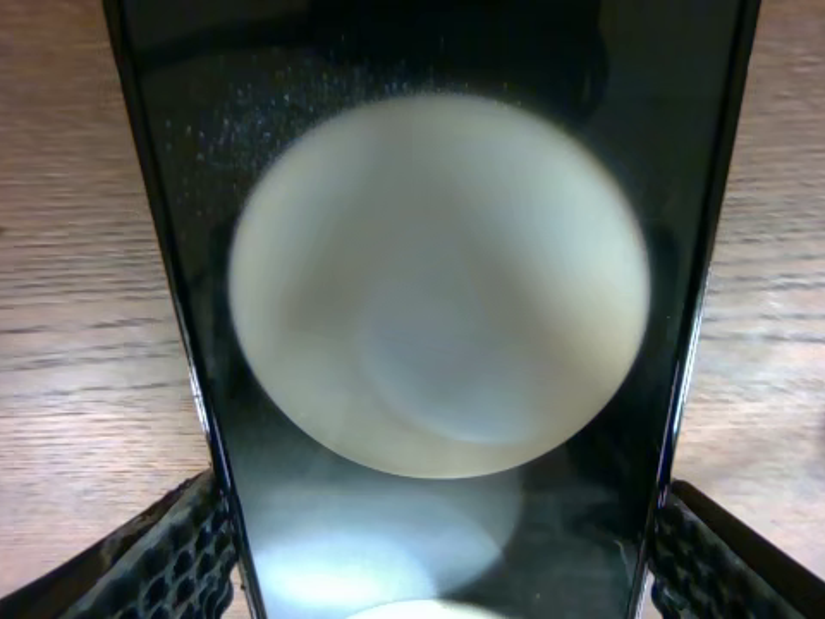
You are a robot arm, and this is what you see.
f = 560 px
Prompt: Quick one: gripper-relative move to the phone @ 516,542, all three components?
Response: Right by 1.2 centimeters, down by 0.7 centimeters, back by 0.1 centimeters.

